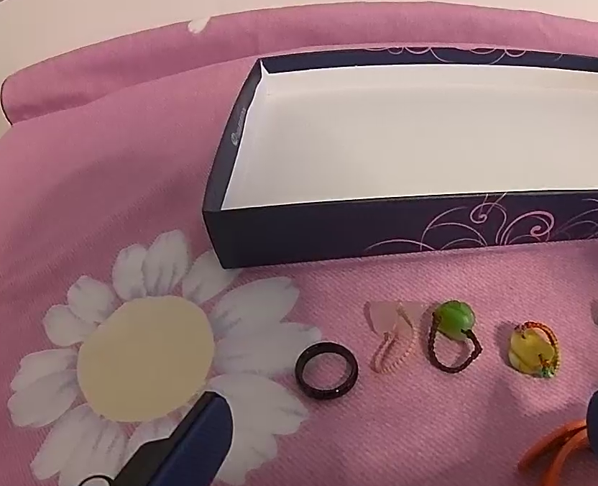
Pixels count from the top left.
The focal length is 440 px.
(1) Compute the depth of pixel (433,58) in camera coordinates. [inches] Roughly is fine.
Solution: Approximately 12 in.
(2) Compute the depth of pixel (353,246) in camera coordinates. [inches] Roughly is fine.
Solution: Approximately 7 in.
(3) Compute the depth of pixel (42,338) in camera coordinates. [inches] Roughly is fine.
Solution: Approximately 7 in.
